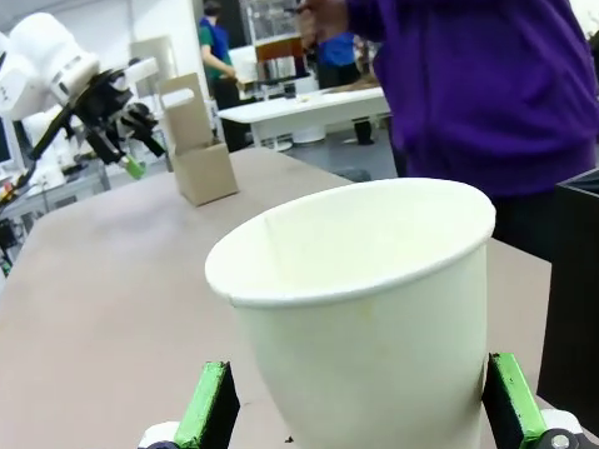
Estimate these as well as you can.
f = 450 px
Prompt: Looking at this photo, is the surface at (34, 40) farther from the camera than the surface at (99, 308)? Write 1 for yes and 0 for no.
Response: 1

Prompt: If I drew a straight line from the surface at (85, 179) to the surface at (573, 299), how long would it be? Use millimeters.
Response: Approx. 2296mm

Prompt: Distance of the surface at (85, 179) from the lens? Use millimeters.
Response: Approx. 2128mm

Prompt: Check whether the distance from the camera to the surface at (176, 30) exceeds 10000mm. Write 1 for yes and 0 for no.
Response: 0

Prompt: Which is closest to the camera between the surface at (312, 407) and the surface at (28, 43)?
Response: The surface at (312, 407)

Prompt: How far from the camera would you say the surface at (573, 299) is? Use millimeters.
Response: Approx. 205mm

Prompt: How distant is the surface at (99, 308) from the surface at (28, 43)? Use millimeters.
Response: Approx. 458mm

